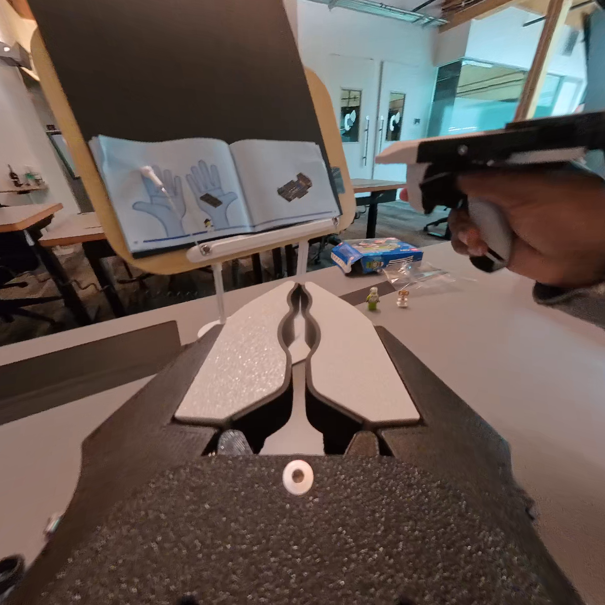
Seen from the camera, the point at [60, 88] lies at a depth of 8.6 in.
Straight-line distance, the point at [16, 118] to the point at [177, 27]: 178.1 in.
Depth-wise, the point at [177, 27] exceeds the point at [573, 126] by 4.9 in.
